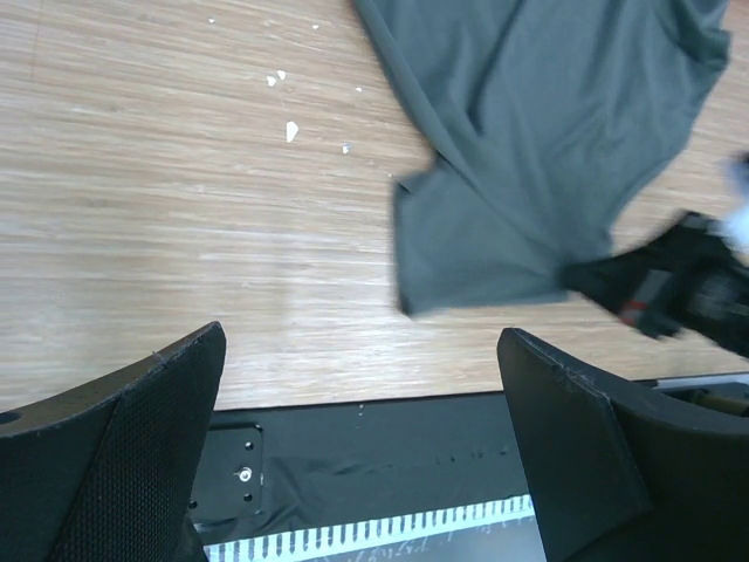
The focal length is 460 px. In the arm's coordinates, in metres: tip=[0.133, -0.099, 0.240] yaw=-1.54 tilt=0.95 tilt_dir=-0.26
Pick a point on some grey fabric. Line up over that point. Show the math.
Grey fabric: pixel (552, 105)
Going straight down, the gripper lands at: (259, 311)
Gap right in the picture: about 0.287 m
Gap up in the picture: about 0.201 m
Picture right, in the arm's axes = (cos(yaw), sin(yaw)) = (cos(-1.54), sin(-1.54)) = (0.031, -1.000)
Picture up, in the arm's axes = (-sin(yaw), cos(yaw)) = (1.000, 0.031)
Move = gap right * picture right + gap up * picture up = 0.287 * (0.031, -1.000) + 0.201 * (1.000, 0.031) = (0.210, -0.281) m
New position = tip + move = (0.133, -0.099) + (0.210, -0.281) = (0.343, -0.380) m
Distance to move = sqrt(0.210^2 + (-0.281)^2) = 0.351 m
Lined up before moving (within 0.02 m)? 0.351 >= 0.02, so no
